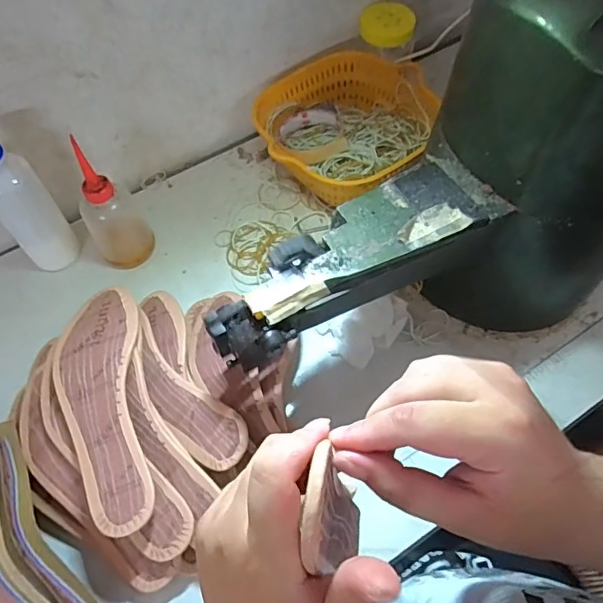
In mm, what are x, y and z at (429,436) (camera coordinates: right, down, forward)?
(54, 57, 210)

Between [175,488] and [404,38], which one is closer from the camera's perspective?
[175,488]

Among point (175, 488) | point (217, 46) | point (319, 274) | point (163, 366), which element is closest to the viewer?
point (319, 274)

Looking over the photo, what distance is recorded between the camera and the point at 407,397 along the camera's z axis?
0.23 m

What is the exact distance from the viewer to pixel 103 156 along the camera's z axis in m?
0.59

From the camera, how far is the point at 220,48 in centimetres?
57.6

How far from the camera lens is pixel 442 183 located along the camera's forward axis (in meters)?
0.41

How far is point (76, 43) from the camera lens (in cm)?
48.4

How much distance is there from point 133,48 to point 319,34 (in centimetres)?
24.3

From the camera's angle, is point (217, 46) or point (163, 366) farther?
point (217, 46)

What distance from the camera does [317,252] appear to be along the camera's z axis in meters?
0.39

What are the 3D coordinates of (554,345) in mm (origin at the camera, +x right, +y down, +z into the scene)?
(274, 47, 541)

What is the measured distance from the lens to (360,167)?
1.907 ft

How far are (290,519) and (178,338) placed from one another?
12.20 inches

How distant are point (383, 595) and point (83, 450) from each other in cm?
32.6

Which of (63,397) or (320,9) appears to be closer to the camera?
(63,397)

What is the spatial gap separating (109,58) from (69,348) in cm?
29.9

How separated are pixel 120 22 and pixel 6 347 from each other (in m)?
0.38

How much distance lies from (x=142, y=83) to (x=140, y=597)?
1.696ft

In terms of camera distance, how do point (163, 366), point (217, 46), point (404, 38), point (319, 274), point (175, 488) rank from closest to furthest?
1. point (319, 274)
2. point (175, 488)
3. point (163, 366)
4. point (217, 46)
5. point (404, 38)

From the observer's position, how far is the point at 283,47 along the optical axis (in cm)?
62.5

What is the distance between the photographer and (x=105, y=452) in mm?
421

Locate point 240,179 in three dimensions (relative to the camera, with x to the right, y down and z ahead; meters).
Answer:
(-0.080, -0.160, 0.656)
